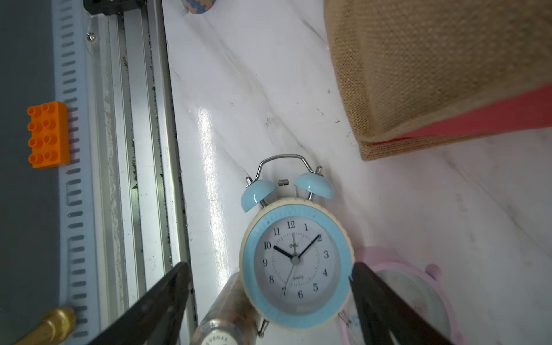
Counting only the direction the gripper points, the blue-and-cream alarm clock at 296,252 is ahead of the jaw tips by 40 millimetres.
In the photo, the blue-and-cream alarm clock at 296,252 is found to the right of the gripper.
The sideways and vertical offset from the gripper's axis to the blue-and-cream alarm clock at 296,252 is 19 millimetres to the right and 31 millimetres down.
